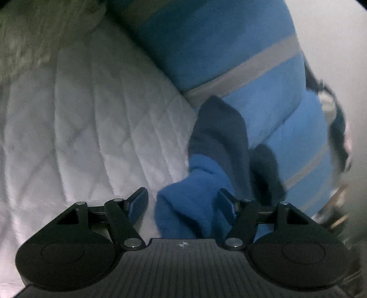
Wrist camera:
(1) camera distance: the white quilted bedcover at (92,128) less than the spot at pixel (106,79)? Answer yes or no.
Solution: Yes.
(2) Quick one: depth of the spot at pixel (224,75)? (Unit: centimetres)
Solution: About 28.4 cm.
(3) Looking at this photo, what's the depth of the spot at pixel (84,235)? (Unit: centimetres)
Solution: About 5.8 cm.
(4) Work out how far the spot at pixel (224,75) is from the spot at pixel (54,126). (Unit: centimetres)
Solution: About 27.8 cm.
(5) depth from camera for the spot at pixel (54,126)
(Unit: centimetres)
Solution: About 11.6 cm.
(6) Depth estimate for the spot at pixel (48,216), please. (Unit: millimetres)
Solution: About 83 mm.
